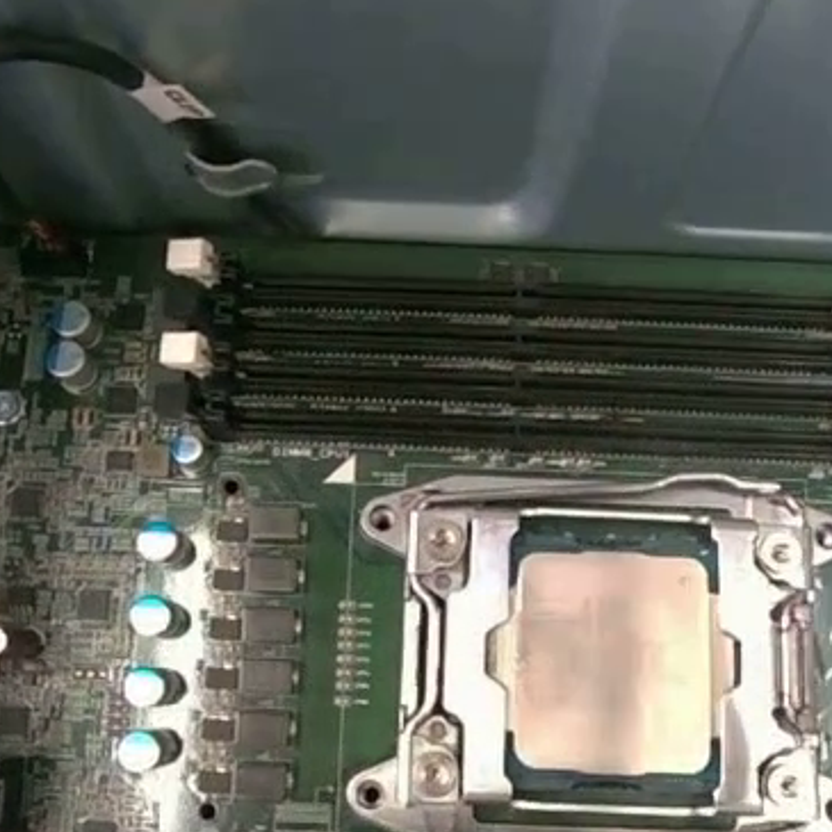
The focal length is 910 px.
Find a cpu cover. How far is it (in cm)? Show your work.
Location: (782, 671)
Opposite edges: (403, 674), (818, 670)
Span in the image = √((818 − 403)² + (674 − 670)²) = 415 px
Physical span ≈ 8.4 cm
Depth = focal length × physical span ÷ span in the image = 910 × 8.4 ÷ 415 = 18.4 cm
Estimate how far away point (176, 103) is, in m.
0.16
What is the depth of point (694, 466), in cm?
19.2
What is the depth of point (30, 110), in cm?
16.1
